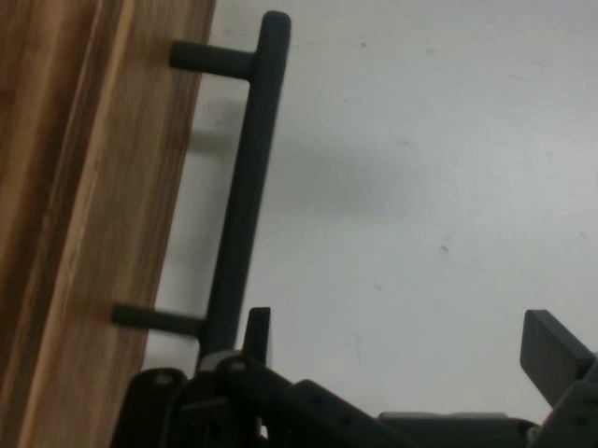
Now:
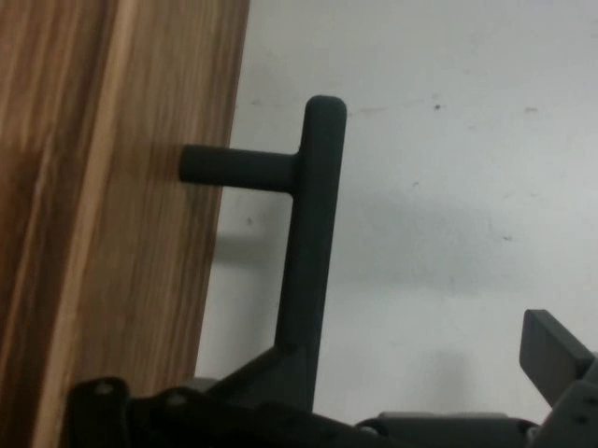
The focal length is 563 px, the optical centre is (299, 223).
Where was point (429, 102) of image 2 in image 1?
[357, 40]
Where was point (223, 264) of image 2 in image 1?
[194, 152]
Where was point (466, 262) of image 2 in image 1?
[377, 159]
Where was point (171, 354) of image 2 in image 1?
[154, 198]
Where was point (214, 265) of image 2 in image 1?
[188, 152]
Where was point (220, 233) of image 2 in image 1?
[194, 128]
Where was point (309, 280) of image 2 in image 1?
[258, 137]
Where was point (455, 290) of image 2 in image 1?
[367, 179]
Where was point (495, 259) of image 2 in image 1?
[398, 158]
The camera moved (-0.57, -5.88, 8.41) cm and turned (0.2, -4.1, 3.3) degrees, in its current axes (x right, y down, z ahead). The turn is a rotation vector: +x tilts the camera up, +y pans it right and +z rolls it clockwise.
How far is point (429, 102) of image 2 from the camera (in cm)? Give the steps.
Match in image 1: (357, 40)
Lens distortion: small
With the camera's turn undone = (357, 40) rotated by (-0.2, 4.1, -3.3) degrees = (387, 36)
Shift in y = 36 - 102 = -66 px
Pixels from centre = 36 - 223 = -187 px
Depth = (focal length * move down - pixels from centre * move ahead) / shift = (563 * (-5.88) - (-187) * 8.41) / (-66) = (-3310.44 - (-1572.67)) / (-66) = -1737.77 / (-66) = 26.3 cm
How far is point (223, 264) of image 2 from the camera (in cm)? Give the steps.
Match in image 1: (194, 152)
Lens distortion: small
With the camera's turn undone = (194, 152) rotated by (-0.2, 4.1, -3.3) degrees = (231, 160)
Shift in y = 160 - 264 = -104 px
Pixels from centre = 160 - 223 = -63 px
Depth = (focal length * move down - pixels from centre * move ahead) / shift = (563 * (-5.88) - (-63) * 8.41) / (-104) = (-3310.44 - (-529.83)) / (-104) = -2780.61 / (-104) = 26.7 cm
